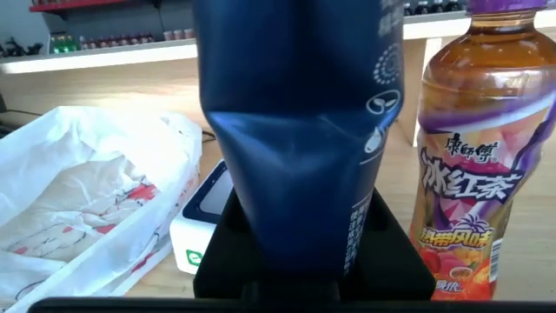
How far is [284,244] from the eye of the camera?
0.064 m

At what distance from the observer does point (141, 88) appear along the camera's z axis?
0.577 m

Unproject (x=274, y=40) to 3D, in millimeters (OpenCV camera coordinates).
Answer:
(-1, -18, 44)

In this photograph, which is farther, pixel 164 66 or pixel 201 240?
pixel 164 66

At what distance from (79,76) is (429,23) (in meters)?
0.640

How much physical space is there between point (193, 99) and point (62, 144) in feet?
0.781

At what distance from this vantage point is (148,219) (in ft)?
0.952

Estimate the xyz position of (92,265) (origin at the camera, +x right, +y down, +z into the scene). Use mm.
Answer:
(-163, 97, 249)

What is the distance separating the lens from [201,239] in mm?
241

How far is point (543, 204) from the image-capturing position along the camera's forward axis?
1.003ft

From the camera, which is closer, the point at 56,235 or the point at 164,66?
the point at 56,235

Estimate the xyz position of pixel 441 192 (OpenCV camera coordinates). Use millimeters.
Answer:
(96, 21, 165)

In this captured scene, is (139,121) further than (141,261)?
Yes

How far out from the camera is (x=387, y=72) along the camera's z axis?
0.048 m

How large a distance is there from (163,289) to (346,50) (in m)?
0.278

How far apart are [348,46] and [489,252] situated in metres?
0.193

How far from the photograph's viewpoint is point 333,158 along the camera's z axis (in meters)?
0.052

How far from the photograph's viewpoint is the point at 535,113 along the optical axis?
0.123 m

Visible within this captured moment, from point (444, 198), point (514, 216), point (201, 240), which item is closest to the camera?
point (444, 198)

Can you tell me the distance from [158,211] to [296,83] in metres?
0.291

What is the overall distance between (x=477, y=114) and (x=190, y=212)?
224 mm

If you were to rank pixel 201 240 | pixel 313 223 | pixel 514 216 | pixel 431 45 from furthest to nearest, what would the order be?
pixel 431 45 > pixel 514 216 > pixel 201 240 > pixel 313 223

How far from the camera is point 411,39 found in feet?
1.280
